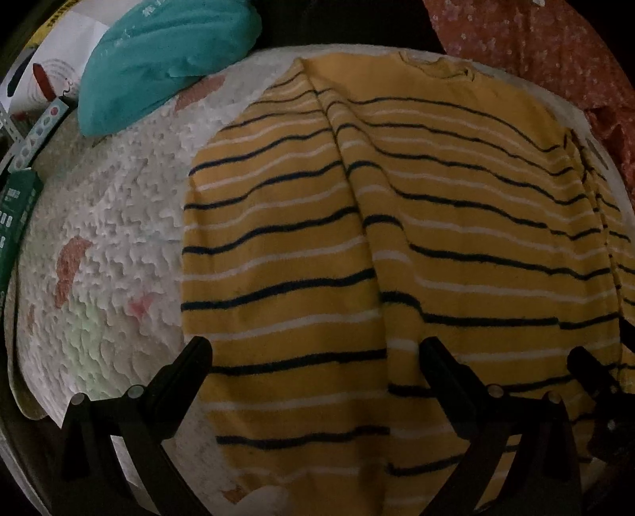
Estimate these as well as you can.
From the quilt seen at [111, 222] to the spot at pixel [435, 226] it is 0.31 m.
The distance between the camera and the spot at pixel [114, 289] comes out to 0.16 m.
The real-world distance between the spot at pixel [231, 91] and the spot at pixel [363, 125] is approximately 0.22 m.
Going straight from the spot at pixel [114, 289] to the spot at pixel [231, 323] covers 0.14 m.
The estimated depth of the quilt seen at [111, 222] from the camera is 0.20 m.
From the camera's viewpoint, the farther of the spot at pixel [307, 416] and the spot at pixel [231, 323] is the spot at pixel [231, 323].
